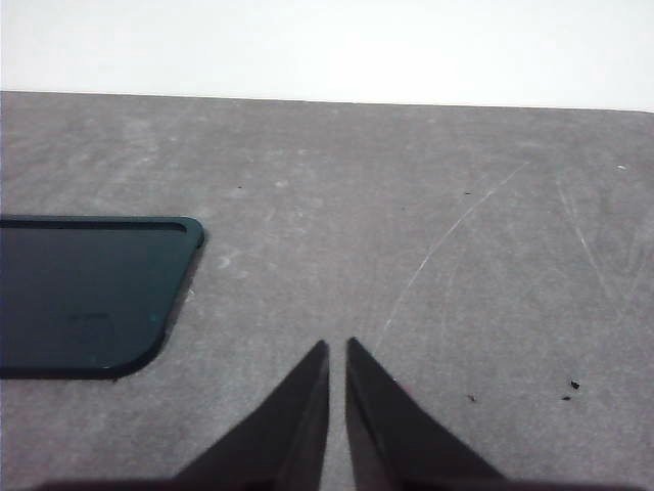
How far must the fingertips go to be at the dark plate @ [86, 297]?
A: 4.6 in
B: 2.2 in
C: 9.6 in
C

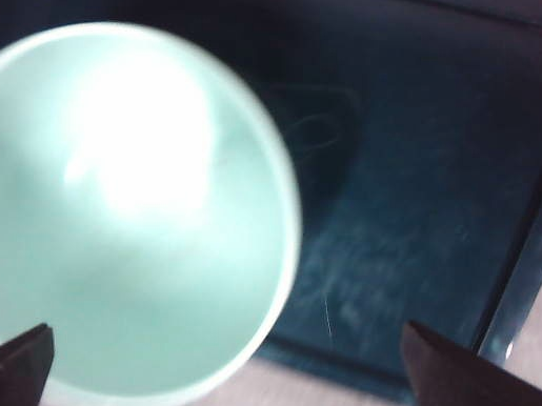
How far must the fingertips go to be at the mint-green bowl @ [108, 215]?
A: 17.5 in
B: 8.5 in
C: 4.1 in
C

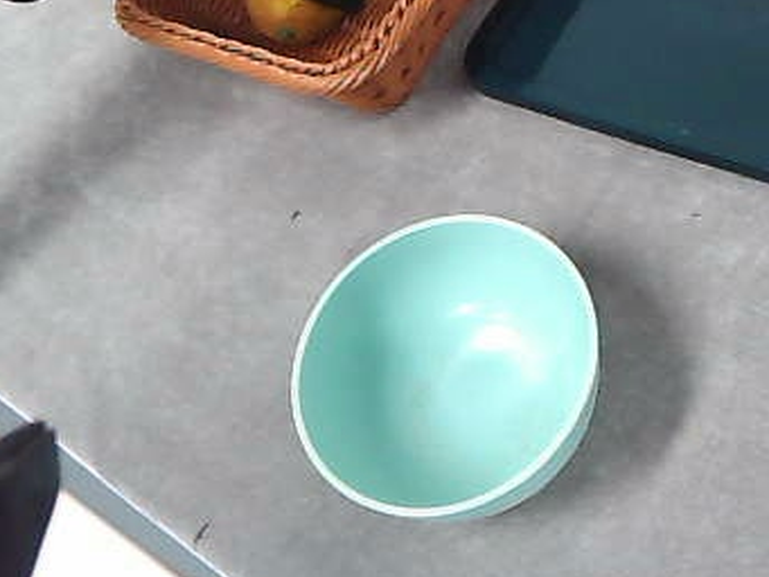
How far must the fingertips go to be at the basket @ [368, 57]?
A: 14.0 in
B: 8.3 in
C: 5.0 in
A

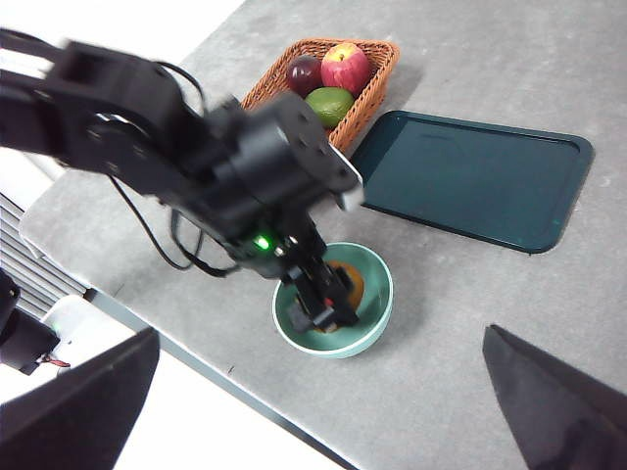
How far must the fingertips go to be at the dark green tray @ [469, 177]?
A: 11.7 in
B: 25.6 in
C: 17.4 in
C

